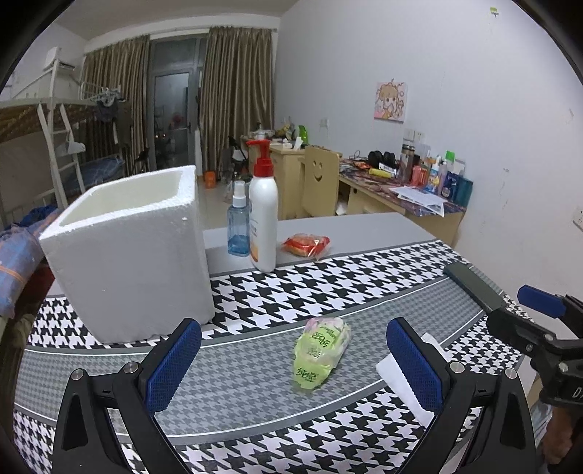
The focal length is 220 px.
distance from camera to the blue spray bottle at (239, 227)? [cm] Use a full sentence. The estimated depth of the blue spray bottle at (239, 227) from the camera is 36.4 cm.
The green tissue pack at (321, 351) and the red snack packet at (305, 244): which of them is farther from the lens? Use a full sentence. Comparing the green tissue pack at (321, 351) with the red snack packet at (305, 244), the object at greater depth is the red snack packet.
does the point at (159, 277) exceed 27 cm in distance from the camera Nope.
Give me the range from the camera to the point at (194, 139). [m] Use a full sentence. Seen from the camera, the point at (194, 139) lies at a depth of 3.054 m.
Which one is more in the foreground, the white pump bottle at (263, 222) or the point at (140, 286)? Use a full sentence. Of the white pump bottle at (263, 222) and the point at (140, 286), the lower depth value goes to the point at (140, 286).
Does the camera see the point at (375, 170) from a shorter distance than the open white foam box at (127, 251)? Nope.
